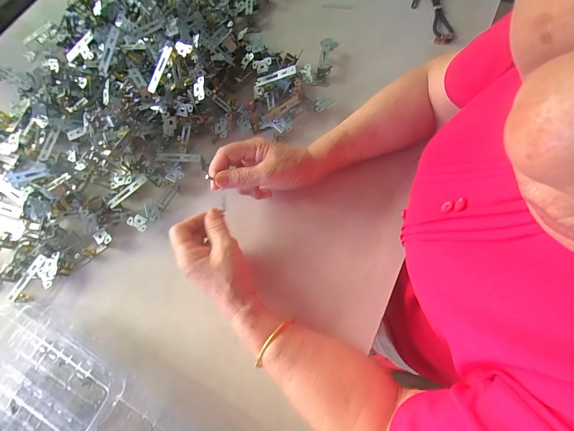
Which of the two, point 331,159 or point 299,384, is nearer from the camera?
point 299,384

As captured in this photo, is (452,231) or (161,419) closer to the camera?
(452,231)

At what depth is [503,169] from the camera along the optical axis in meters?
0.220

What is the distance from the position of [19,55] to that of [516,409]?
91.4 cm

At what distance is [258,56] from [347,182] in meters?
0.282

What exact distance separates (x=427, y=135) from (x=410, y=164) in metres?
0.048

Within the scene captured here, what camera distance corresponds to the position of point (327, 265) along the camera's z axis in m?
0.392

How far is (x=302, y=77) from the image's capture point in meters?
0.453

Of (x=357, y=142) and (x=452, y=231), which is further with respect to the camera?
(x=357, y=142)

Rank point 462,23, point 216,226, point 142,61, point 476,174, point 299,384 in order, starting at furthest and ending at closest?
1. point 462,23
2. point 142,61
3. point 216,226
4. point 299,384
5. point 476,174

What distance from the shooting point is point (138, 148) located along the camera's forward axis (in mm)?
450

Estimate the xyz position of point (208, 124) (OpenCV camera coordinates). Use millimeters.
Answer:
(-133, -155, 472)

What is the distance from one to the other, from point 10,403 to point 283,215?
1.251 ft

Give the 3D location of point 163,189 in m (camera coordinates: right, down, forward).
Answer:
(-0.201, -0.043, 0.449)

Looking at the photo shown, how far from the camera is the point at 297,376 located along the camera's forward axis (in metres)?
0.287

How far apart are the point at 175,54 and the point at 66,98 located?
20.5 centimetres

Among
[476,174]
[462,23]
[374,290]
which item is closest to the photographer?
[476,174]

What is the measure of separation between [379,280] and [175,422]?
0.292m

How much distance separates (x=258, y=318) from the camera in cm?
31.2

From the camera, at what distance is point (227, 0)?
542mm

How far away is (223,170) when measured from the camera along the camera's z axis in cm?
34.3

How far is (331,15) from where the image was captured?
0.580 m

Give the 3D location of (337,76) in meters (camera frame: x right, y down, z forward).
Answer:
(0.092, -0.250, 0.499)
